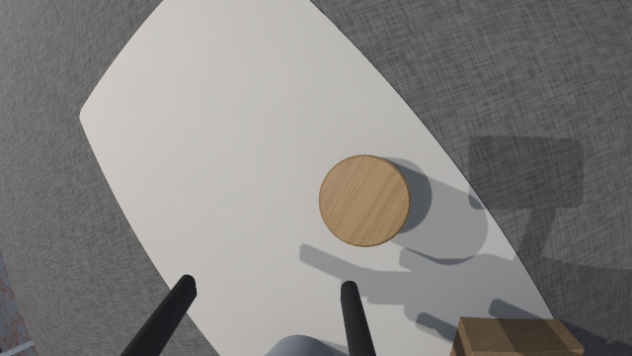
Q1. How far should you strafe to line up with the cylinder?
A1. Right by 0.045 meters.

Q2. Sideways adjustment for the point at 479,182?
A2. Right by 0.125 meters.

Q3. How far the fingers are from the point at 561,177?
A3. Around 0.195 meters.

